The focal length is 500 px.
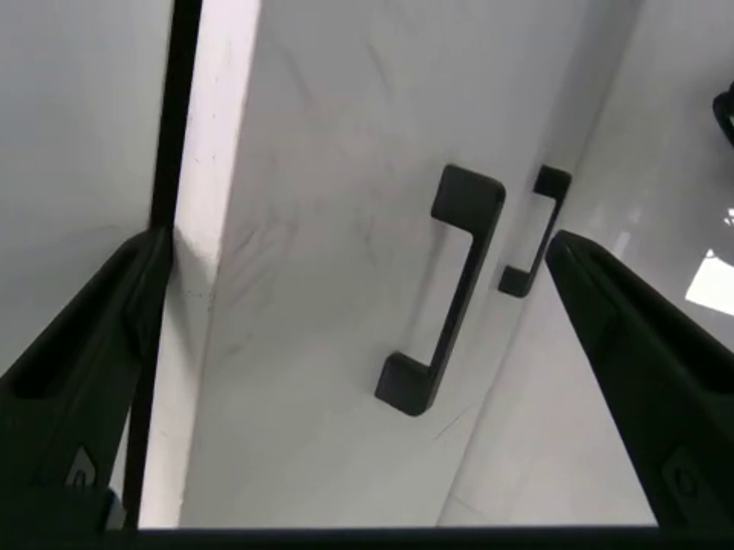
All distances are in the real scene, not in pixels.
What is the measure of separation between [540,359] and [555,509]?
0.179 metres

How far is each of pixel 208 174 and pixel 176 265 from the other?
25 mm

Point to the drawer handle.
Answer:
(464, 301)

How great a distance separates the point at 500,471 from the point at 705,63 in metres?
0.473

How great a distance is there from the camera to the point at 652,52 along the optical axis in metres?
0.467

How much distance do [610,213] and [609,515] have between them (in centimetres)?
33.5

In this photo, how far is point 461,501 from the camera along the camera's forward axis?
652 mm

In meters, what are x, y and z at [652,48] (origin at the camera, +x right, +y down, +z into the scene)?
(0.250, -0.200, 0.463)

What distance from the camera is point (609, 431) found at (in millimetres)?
563

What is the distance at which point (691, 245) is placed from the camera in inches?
19.45

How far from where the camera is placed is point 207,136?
0.115m

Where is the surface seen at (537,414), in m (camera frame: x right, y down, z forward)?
(0.196, 0.163, 0.596)

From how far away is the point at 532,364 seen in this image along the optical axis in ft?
1.928

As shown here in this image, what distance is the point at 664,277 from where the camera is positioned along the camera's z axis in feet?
1.670

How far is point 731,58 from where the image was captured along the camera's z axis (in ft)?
1.526
